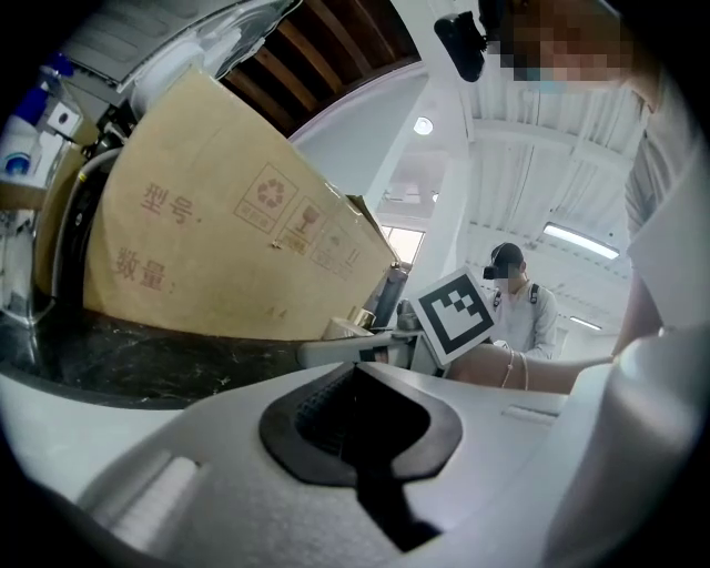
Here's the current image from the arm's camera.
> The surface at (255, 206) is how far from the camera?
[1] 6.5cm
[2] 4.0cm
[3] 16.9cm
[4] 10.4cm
3
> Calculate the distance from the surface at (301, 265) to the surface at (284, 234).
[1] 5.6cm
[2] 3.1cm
1
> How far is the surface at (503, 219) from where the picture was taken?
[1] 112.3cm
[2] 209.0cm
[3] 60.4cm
2
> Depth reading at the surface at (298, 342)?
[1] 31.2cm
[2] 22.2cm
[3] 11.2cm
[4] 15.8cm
1
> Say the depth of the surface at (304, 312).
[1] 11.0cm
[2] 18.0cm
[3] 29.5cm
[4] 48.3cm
3
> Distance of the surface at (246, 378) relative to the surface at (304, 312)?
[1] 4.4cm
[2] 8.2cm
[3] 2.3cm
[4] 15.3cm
4
